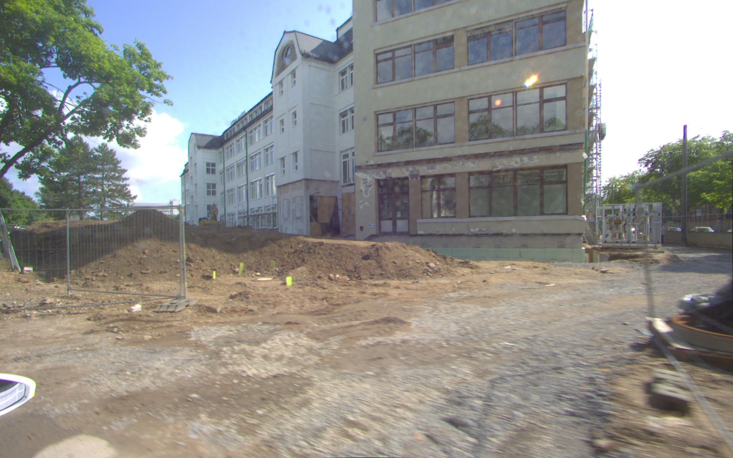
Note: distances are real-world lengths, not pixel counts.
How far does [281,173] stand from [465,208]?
23.9 m

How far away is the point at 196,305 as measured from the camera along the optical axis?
24.5 ft

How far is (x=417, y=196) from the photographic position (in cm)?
2344

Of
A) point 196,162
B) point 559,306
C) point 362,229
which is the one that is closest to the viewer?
point 559,306

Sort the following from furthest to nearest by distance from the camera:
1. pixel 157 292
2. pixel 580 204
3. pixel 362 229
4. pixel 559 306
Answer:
pixel 362 229, pixel 580 204, pixel 157 292, pixel 559 306

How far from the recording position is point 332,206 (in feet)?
123

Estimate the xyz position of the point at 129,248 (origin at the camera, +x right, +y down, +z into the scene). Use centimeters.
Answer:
(-802, 39, 1263)

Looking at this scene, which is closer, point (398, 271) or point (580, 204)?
point (398, 271)

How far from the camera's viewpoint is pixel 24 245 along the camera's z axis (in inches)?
665

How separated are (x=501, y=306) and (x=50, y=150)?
19738 mm

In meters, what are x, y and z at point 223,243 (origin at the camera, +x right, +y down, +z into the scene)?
(-5.46, 0.28, 14.24)

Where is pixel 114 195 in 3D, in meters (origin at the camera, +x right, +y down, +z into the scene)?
(-42.63, -6.49, 63.29)

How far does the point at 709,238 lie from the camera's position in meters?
26.8

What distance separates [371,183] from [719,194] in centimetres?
2623

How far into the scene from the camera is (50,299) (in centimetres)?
826

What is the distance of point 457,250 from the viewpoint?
868 inches

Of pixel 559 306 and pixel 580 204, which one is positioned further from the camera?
pixel 580 204

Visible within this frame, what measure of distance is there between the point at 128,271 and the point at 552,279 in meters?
13.2

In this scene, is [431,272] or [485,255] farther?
[485,255]

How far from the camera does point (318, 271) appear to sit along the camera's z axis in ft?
40.4

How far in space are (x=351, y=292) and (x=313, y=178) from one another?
2813 centimetres

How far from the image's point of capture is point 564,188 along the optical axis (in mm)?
19527

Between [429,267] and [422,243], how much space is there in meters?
10.8
